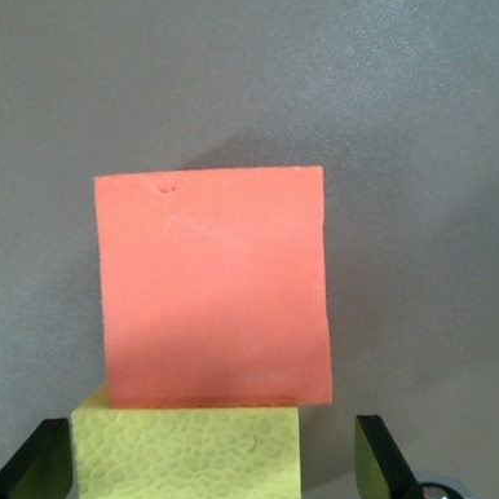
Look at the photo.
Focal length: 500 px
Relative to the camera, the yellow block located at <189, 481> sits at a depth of 13.1 centimeters.
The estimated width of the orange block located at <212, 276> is 5.8 centimeters.
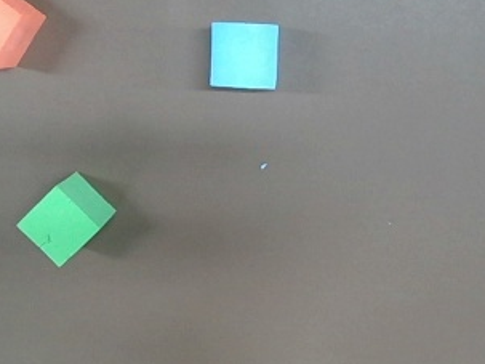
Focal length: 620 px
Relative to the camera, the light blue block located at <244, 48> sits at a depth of 56.6 centimeters.
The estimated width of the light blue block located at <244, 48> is 6.0 centimeters.
